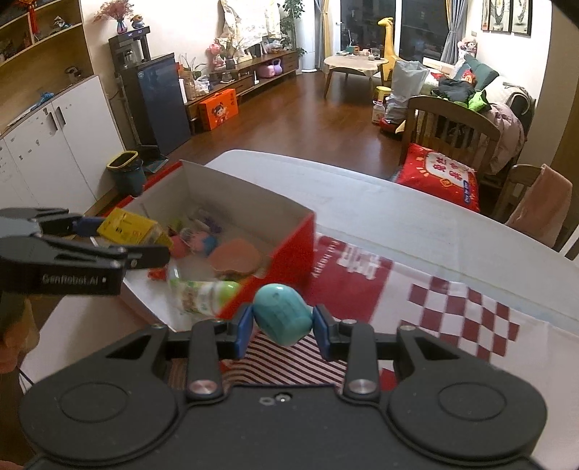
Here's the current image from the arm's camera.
What's the distance to the teal toy @ x=280, y=312 from the camera position? Round it.
=> I'd estimate 13 centimetres.
Estimate the extra distance from the camera to the point at x=380, y=85 compared with the point at x=121, y=78. Round it.
=> That's about 166 centimetres.
what is distance of the red box @ x=289, y=249 to the camera
Round it.
=> Roughly 31 centimetres from the viewpoint.
depth of the point at x=446, y=154
Round it.
=> Approximately 138 centimetres.
Tell me the distance from the viewpoint to the point at x=91, y=140. Round it.
=> Around 146 centimetres.
